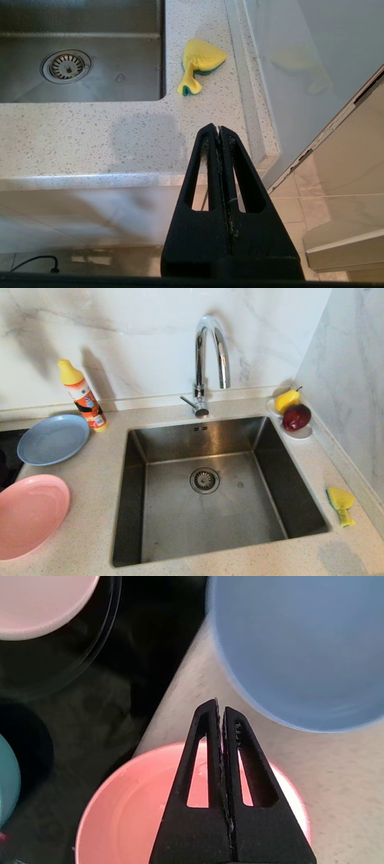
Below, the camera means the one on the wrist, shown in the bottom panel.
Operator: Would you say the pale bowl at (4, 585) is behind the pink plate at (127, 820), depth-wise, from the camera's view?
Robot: no
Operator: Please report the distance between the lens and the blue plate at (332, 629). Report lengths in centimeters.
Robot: 27.7
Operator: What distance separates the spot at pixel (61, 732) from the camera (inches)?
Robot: 10.5
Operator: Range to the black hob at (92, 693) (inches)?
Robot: 10.4
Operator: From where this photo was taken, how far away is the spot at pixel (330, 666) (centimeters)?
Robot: 28.1
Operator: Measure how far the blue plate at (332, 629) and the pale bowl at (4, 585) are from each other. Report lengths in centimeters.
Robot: 26.2
